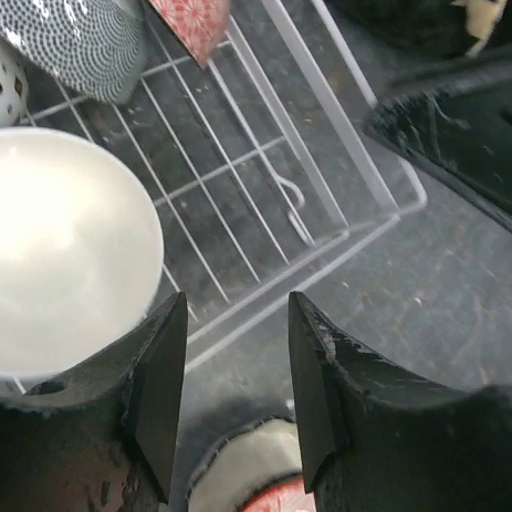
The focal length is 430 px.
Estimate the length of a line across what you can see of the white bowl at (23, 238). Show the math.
Physical span ≈ 11.7 cm
Opposite edges: (23, 128), (23, 377)
Span in the image = 377 − 128 = 249 px
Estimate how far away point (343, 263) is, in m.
0.381
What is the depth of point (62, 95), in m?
0.323
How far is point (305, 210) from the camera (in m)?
0.377
